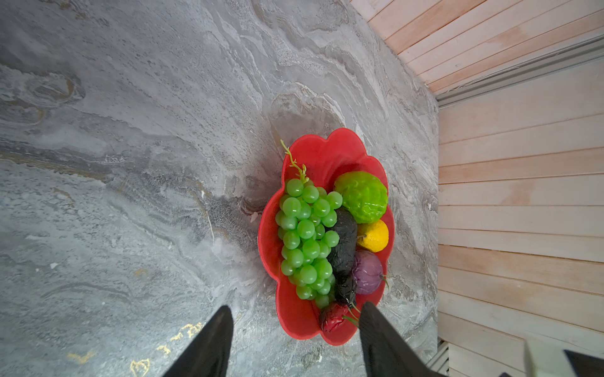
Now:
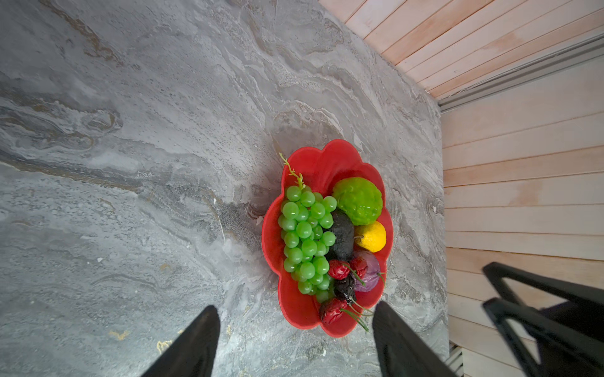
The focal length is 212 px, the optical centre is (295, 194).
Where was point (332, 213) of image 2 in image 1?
[336, 210]
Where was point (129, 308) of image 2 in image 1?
[94, 323]
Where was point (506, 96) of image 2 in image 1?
[504, 94]
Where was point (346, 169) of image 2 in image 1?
[349, 162]
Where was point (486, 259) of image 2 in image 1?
[476, 257]
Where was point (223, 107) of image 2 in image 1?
[214, 83]
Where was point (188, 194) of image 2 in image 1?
[170, 185]
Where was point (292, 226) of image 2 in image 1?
[292, 225]
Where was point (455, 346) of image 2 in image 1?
[442, 341]
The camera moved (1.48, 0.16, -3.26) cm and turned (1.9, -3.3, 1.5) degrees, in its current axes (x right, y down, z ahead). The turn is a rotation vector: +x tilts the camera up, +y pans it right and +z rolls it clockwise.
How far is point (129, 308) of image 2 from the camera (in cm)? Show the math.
Match in image 1: (94, 323)
Lens distortion: small, but non-square pixels can throw off triangulation
Depth ≈ 19.9 cm
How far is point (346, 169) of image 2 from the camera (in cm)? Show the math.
Match in image 1: (349, 162)
Lens distortion: small
Without the rotation = (349, 162) rotated by (-1.9, 3.3, -1.5) degrees = (361, 167)
Shift in x = 361 − 346 = 15 px
Pixels from centre = 361 − 295 = 66 px
Depth = (focal length × move right − pixels from centre × move ahead) ÷ shift = (212 × 1.48 − 66 × (-3.26)) ÷ 15 = (313.76 − (-215.16)) ÷ 15 = 528.92 ÷ 15 = 35.3 cm
